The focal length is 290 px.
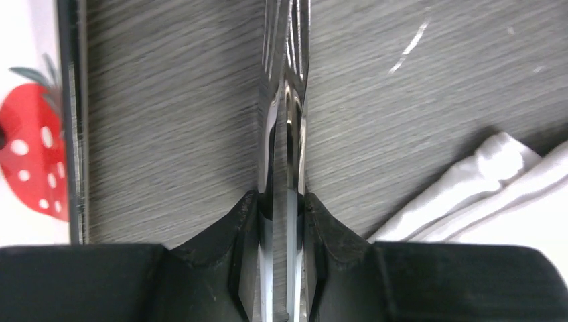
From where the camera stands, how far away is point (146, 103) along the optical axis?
0.123 m

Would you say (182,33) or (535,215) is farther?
(535,215)

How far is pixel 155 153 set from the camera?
13.5 centimetres

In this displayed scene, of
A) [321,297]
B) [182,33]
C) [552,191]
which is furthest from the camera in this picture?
[552,191]

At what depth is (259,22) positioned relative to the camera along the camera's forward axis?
0.364ft

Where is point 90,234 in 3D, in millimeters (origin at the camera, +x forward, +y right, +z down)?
(156, -105, 39)

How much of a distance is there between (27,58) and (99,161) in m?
0.048

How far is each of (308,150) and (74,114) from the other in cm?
9.6

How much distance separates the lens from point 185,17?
108mm

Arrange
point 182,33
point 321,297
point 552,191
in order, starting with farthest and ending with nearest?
point 552,191 → point 182,33 → point 321,297

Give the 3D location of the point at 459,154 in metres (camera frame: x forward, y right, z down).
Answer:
(0.146, 0.089, -0.004)

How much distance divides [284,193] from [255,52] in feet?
0.227

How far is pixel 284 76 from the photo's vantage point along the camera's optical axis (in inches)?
4.72

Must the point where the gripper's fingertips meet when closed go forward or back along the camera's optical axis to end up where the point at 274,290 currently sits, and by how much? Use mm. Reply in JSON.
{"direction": "forward", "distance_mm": 31}

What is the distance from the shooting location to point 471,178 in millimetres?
141

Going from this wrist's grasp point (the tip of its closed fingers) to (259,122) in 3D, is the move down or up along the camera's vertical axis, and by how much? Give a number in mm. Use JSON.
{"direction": "up", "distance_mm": 36}

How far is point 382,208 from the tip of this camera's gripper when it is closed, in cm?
5.8

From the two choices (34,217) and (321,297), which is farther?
(34,217)

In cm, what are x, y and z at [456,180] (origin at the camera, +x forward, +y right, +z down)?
(14.4, 8.6, 0.9)

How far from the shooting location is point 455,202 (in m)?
0.148

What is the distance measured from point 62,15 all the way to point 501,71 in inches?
6.70

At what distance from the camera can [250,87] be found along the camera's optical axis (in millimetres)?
123

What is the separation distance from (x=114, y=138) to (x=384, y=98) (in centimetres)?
12.3

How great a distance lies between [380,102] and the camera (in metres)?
0.130

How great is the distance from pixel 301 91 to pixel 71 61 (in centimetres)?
8.5

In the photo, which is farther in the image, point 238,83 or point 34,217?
point 34,217

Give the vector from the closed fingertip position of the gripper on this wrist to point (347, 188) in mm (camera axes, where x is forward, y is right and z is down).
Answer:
(3, 36, -4)
